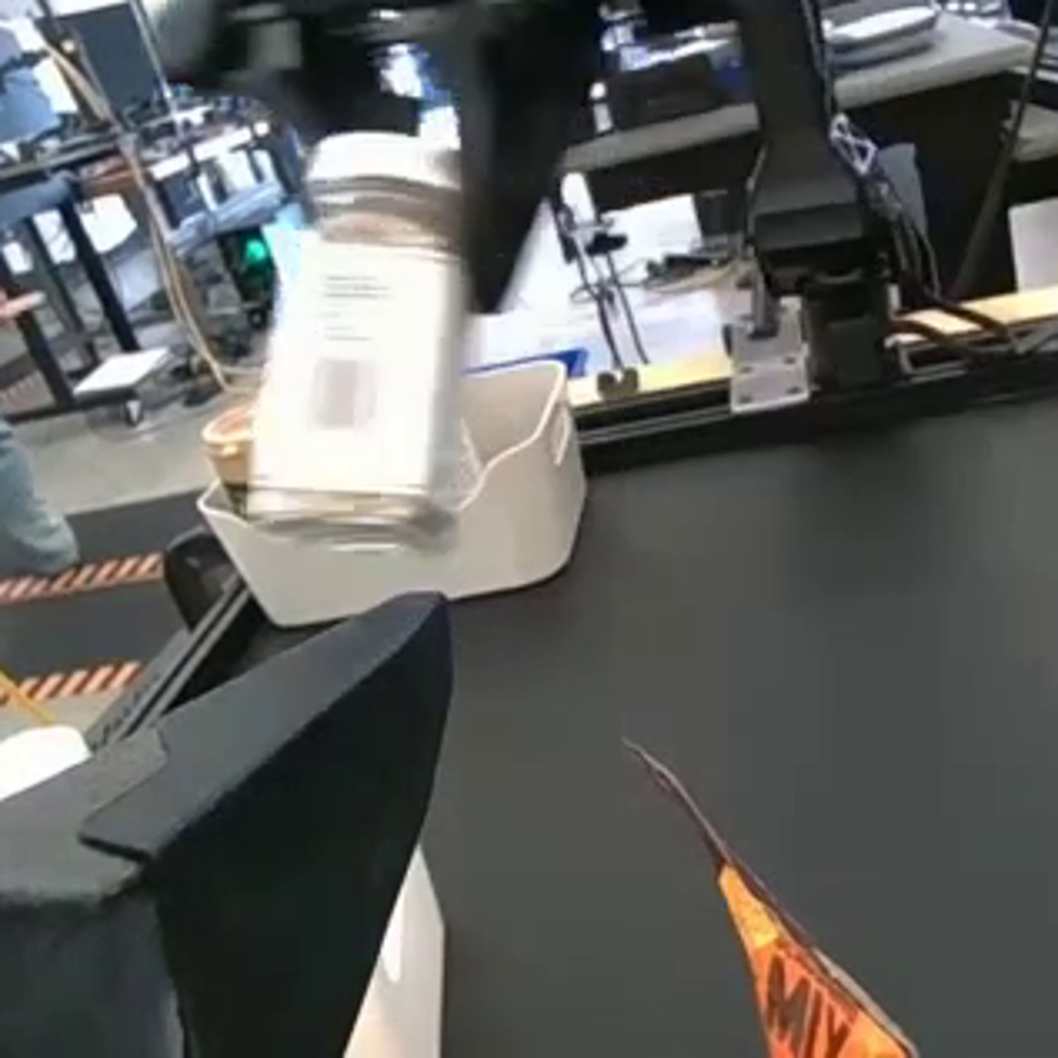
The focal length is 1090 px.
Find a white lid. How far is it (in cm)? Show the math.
Location: (358, 155)
Opposite edges: (312, 158), (455, 162)
Size in pixels = √((455 − 312)² + (162 − 158)²) = 143 px
True size ≈ 3.8 cm
Distance = focal length × true size ÷ size in pixels = 1090 × 3.8 ÷ 143 = 29.0 cm
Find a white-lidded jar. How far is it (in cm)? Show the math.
Location: (365, 468)
Opposite edges: (275, 331), (461, 349)
Size in pixels = √((461 − 275)² + (349 − 331)²) = 187 px
True size ≈ 4.6 cm
Distance = focal length × true size ÷ size in pixels = 1090 × 4.6 ÷ 187 = 26.8 cm
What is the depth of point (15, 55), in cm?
383.2
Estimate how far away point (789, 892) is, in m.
0.36
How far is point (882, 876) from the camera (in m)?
0.35
